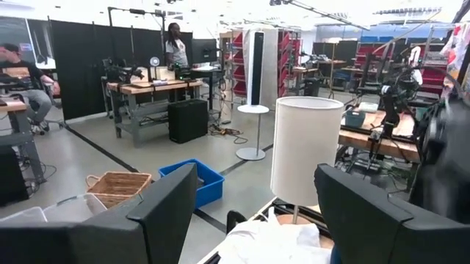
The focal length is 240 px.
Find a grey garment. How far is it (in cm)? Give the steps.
Position in the image: (33, 95)
Edges: (30, 90), (44, 117)
Span in the image = √((44 - 30)² + (117 - 90)²) = 30 px
Real span ≈ 42.1 cm
Depth = focal length · real span / span in the image = 240 · 42.1 / 30 = 336.8 cm
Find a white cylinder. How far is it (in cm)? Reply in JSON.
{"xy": [307, 125], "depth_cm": 51.4}
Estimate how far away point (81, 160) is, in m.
2.993
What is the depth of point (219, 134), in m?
4.030
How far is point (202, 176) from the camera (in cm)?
256.4
